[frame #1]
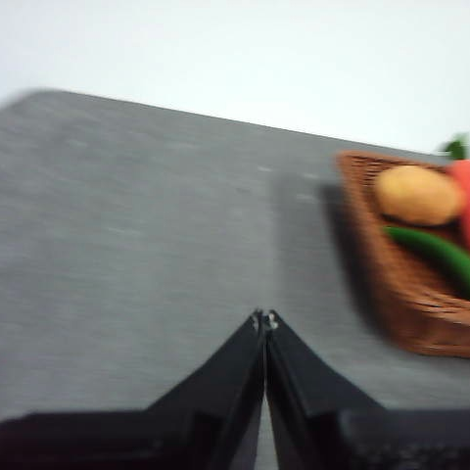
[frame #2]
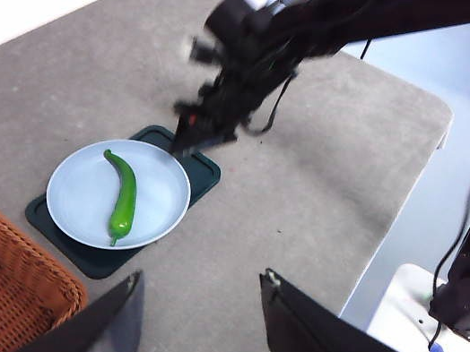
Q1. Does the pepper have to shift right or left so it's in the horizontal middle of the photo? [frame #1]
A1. left

